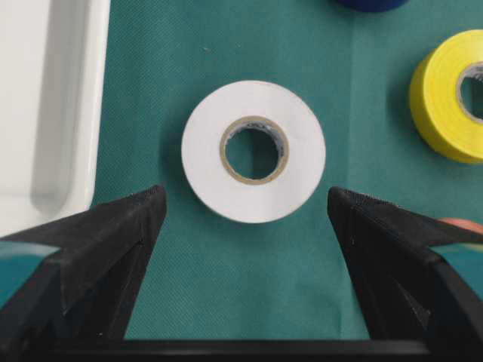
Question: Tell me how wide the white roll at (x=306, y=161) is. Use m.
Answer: Maybe 0.08m.

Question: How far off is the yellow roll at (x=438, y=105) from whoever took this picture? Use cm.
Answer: It's about 27cm away.

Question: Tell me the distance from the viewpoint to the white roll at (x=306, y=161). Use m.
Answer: Depth: 0.25m.

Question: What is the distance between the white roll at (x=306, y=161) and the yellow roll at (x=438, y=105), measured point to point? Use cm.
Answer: My estimate is 8cm.

